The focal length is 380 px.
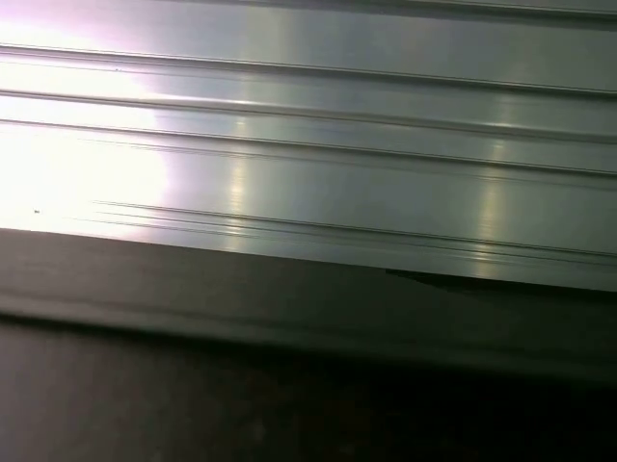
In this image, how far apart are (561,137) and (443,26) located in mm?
80

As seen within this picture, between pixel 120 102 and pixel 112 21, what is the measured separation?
4.2 centimetres

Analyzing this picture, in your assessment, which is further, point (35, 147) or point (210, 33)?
point (35, 147)

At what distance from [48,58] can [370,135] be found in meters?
0.179

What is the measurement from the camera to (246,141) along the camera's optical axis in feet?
0.674

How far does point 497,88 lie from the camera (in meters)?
0.187

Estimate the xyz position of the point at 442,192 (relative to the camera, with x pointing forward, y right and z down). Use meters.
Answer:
(0.208, 0.074, -0.024)

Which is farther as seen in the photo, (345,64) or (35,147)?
(35,147)

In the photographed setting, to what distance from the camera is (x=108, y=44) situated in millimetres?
201

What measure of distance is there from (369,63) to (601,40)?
110 mm

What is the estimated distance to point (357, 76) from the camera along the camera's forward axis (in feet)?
0.627

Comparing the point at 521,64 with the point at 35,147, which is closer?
the point at 521,64

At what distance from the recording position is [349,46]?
7.51 inches

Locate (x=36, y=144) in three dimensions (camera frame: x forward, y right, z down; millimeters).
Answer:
(218, -156, -53)

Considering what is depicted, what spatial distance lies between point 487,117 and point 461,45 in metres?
0.038

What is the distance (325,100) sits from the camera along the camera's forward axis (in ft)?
0.638

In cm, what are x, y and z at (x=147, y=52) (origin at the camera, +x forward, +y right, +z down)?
(19.9, -8.4, -9.7)

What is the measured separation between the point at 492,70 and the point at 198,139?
0.506ft

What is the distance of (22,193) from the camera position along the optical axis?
0.737ft

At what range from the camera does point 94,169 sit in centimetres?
21.7

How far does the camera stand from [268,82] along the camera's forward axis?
0.196 metres
